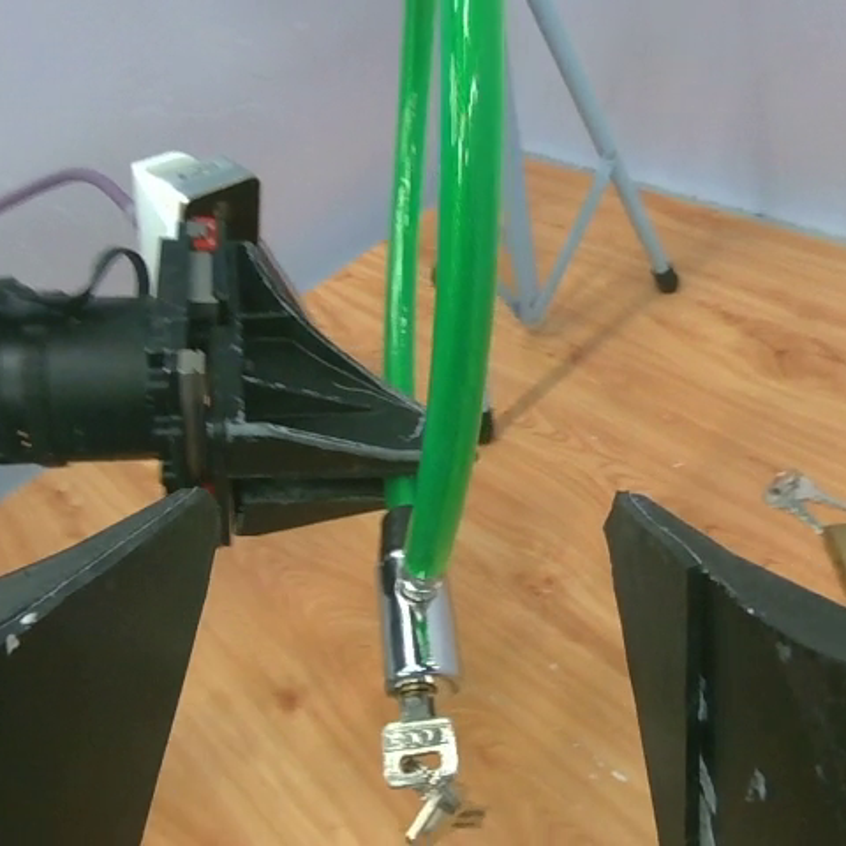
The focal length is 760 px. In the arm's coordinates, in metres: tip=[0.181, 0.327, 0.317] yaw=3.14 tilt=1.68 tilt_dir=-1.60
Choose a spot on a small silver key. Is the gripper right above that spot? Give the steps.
Small silver key: at (418, 753)
Going straight down, the gripper lands at: (466, 679)
Error right in the picture ≈ -0.013 m
Error up in the picture ≈ -0.017 m
Picture right, in the arm's axes = (cos(yaw), sin(yaw)) = (cos(3.14), sin(3.14)) = (-1.000, 0.002)
Picture up, in the arm's axes = (-sin(yaw), cos(yaw)) = (-0.002, -1.000)
Move = error right × picture right + error up × picture up = -0.013 × (-1.000, 0.002) + (-0.017) × (-0.002, -1.000) = (0.013, 0.017) m
New position = tip + move = (0.181, 0.327) + (0.013, 0.017) = (0.194, 0.344) m
Length of the move = √(0.013² + 0.017²) = 0.021 m
Lined up (within 0.02 m)? 0.021 ≥ 0.02, so no
